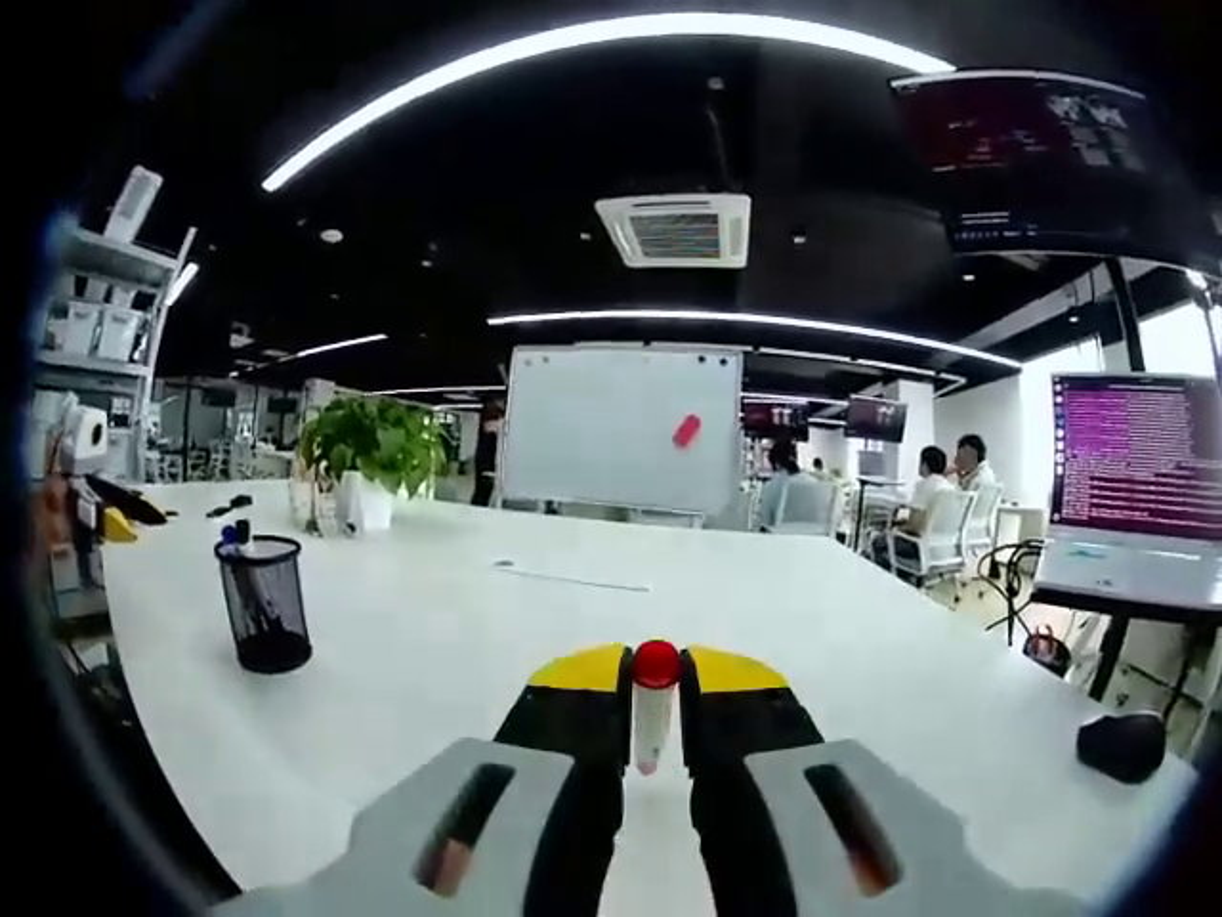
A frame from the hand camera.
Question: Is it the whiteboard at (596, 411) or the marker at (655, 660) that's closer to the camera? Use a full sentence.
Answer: Checking the whiteboard at (596, 411) against the marker at (655, 660), the one with less depth is the marker.

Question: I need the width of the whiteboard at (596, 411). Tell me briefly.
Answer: Measured across, the whiteboard at (596, 411) comes to 59.5 cm.

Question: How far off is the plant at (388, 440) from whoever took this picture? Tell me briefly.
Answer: The depth of the plant at (388, 440) is 69.9 cm.

